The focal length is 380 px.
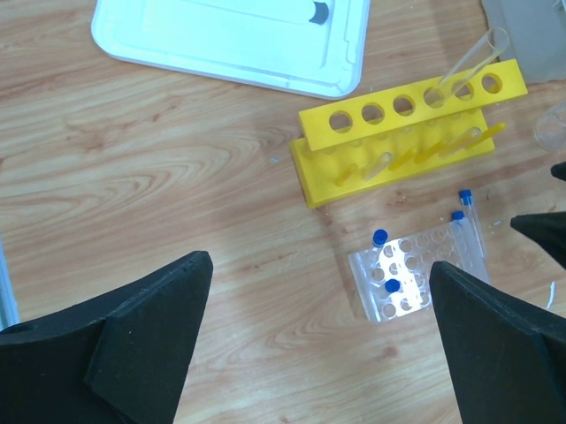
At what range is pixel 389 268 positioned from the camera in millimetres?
391

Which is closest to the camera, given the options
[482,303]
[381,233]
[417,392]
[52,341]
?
[52,341]

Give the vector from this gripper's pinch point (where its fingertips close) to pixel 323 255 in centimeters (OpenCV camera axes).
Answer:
(3.1, 2.8, 26.9)

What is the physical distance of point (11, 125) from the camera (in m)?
0.424

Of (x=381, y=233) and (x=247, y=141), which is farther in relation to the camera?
(x=247, y=141)

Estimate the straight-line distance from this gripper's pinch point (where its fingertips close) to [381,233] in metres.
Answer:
0.205

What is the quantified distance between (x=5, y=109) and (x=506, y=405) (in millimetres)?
506

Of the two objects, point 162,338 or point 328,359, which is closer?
point 162,338

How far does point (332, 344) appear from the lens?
0.404m

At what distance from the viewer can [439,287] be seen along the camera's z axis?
13.1cm

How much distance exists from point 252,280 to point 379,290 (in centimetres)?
13.4

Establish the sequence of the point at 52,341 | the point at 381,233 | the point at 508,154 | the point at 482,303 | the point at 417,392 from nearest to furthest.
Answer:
1. the point at 52,341
2. the point at 482,303
3. the point at 381,233
4. the point at 417,392
5. the point at 508,154

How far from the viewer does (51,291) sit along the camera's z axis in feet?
1.318

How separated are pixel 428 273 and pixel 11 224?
1.421 ft

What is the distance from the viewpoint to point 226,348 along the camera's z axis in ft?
1.313

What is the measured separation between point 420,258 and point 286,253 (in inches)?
5.72

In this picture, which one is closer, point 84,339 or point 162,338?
point 84,339

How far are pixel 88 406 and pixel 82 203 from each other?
0.381m

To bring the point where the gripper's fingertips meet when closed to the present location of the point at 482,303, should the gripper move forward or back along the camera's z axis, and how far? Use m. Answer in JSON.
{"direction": "back", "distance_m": 0.053}

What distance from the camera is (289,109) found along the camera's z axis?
43.9 centimetres

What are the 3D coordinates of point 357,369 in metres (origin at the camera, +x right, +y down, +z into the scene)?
(0.080, 0.170, 0.401)

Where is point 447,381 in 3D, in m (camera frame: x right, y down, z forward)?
(0.181, 0.188, 0.403)

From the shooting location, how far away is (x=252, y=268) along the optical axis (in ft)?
1.354

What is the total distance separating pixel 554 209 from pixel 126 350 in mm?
506

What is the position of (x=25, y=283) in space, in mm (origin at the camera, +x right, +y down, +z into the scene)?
(-255, 71, 402)

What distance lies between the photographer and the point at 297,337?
404 mm

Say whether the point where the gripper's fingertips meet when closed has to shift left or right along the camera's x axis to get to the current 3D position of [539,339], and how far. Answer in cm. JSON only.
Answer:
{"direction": "right", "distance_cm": 3.6}
